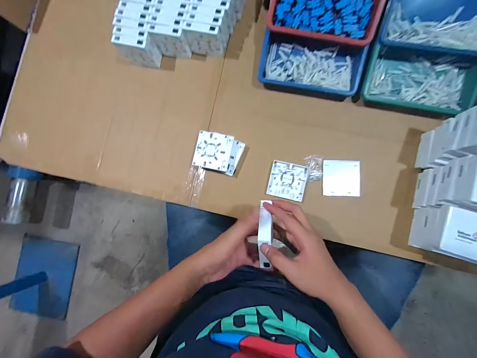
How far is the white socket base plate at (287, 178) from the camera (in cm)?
53.3
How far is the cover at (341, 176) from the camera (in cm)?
52.8
